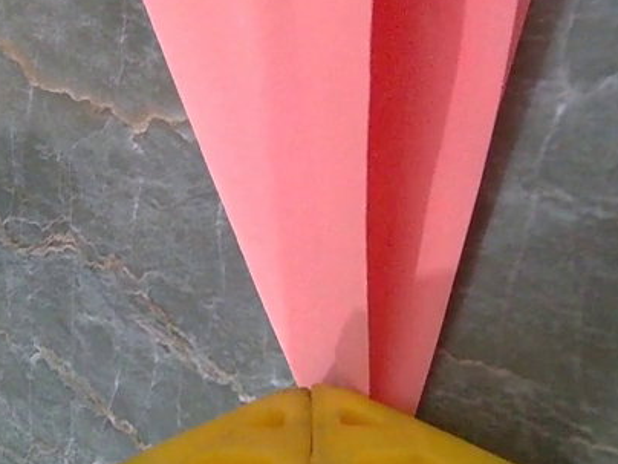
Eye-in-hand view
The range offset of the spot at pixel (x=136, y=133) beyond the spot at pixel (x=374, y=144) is 3.5 centimeters.
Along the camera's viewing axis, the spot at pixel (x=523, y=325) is 7.8 centimeters out.
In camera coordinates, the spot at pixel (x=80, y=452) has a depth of 13.8 centimeters.
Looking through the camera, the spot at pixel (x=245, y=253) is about 10.5 centimeters away.
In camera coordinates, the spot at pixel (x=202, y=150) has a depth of 11.0 centimeters.
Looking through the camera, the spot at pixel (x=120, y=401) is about 12.8 centimeters away.
